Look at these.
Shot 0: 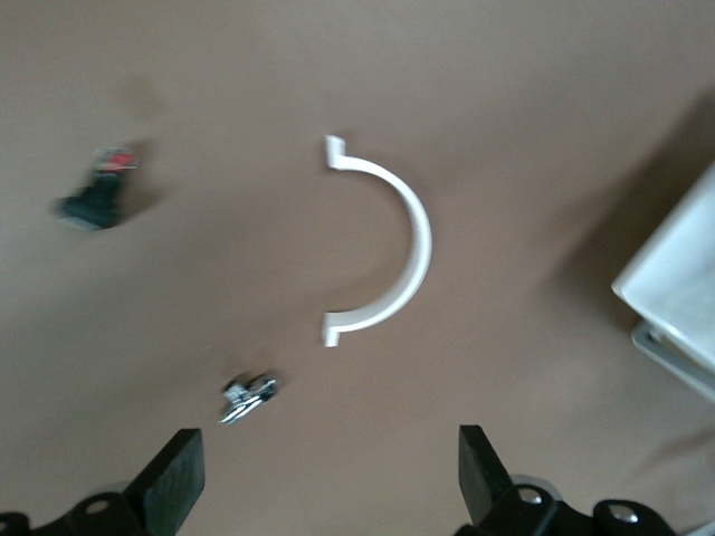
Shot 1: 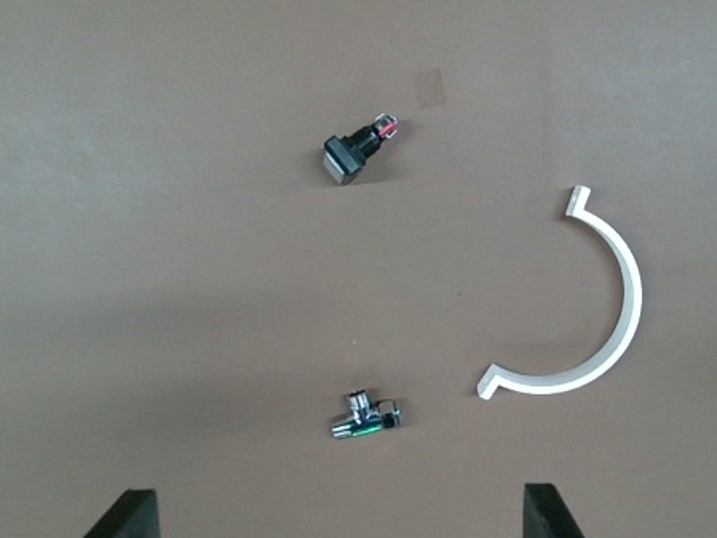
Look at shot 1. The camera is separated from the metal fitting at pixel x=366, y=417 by 53.8 cm.
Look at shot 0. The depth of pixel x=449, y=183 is 40.4 cm.
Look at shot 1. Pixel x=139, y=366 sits 56.5 cm from the camera.
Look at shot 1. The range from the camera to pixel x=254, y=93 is 52.6 cm.
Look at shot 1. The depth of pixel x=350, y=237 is 53.4 cm.
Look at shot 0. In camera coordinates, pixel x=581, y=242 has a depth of 45.4 cm.
